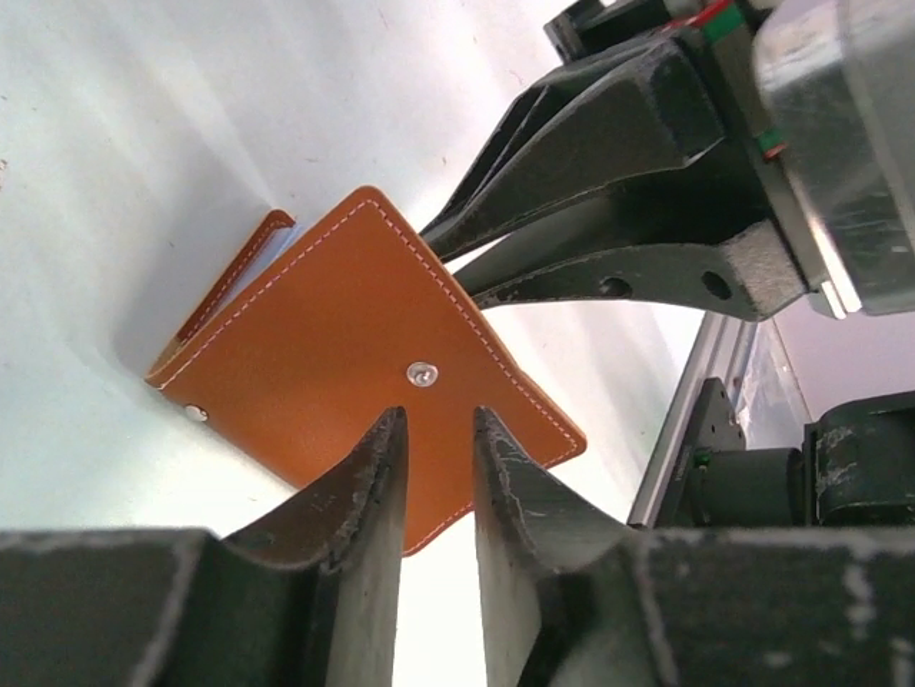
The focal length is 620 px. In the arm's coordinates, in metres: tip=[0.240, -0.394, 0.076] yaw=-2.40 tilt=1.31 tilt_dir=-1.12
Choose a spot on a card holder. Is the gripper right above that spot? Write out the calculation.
Card holder: pixel (350, 335)
Spot straight below the gripper: (317, 439)
Gap right in the picture ≈ -0.008 m, after correcting for the viewing angle (in raw pixels, the point is right of the landing spot)
Gap up in the picture ≈ 0.026 m
Picture right, in the arm's axes = (cos(yaw), sin(yaw)) = (cos(-2.40), sin(-2.40)) = (-0.737, -0.675)
Picture up, in the arm's axes = (-sin(yaw), cos(yaw)) = (0.675, -0.737)
Move = gap right * picture right + gap up * picture up = -0.008 * (-0.737, -0.675) + 0.026 * (0.675, -0.737) = (0.023, -0.014) m
New position = tip + move = (0.240, -0.394) + (0.023, -0.014) = (0.263, -0.408) m
Distance to move = sqrt(0.023^2 + (-0.014)^2) = 0.027 m
Lined up (within 0.02 m)? 0.027 >= 0.02, so no
